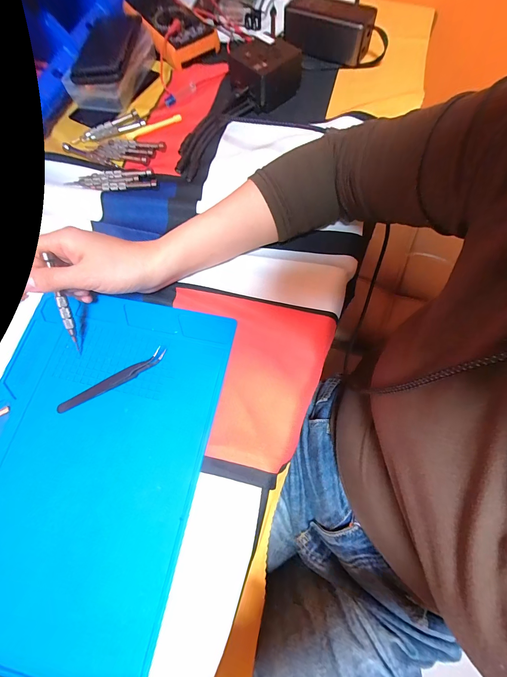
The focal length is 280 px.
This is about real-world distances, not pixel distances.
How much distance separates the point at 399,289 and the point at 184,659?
29.71 inches

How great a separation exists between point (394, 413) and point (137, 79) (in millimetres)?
615

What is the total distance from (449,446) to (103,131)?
551 mm

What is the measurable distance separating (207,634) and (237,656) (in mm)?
67

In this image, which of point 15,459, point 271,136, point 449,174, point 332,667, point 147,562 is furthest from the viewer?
point 271,136

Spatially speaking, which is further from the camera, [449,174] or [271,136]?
[271,136]

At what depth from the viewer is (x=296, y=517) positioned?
14.19 inches

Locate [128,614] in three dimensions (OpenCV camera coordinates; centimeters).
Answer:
(-9.9, 21.8, 22.6)

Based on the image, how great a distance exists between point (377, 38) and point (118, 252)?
50.8 centimetres

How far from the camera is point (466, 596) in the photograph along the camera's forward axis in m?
0.164

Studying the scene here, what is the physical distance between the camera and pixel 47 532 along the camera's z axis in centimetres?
24.7

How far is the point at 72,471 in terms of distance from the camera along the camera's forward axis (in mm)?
264

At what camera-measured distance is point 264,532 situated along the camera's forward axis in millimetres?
359

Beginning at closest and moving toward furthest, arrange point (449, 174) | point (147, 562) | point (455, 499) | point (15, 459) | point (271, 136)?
point (455, 499) < point (449, 174) < point (147, 562) < point (15, 459) < point (271, 136)

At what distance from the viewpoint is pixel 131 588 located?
0.233 m

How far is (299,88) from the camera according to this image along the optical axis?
421mm

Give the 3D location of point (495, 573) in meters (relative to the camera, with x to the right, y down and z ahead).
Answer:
(0.130, 0.126, 0.153)

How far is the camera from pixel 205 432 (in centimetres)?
27.2

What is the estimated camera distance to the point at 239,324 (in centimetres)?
30.4

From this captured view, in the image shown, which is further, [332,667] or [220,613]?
[332,667]

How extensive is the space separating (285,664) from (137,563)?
0.679 feet

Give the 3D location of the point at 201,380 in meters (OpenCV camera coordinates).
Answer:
(-0.052, 0.042, 0.287)

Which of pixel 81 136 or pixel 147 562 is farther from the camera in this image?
pixel 81 136
